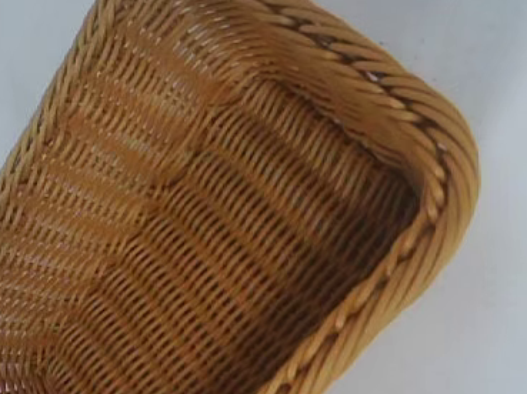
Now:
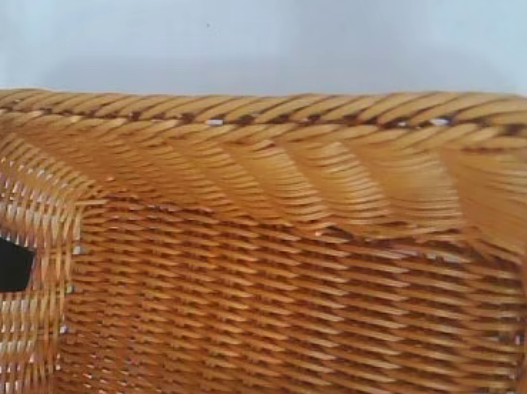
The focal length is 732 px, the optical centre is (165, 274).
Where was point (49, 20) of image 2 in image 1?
hidden
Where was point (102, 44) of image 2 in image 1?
hidden
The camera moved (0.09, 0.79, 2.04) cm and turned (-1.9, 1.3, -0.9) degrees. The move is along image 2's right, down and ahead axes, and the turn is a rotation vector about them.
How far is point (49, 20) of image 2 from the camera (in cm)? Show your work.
In image 1: hidden, so can't triangulate
Depth ≈ 41.1 cm
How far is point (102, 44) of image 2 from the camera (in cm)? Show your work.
In image 1: hidden, so can't triangulate
Depth ≈ 38.6 cm
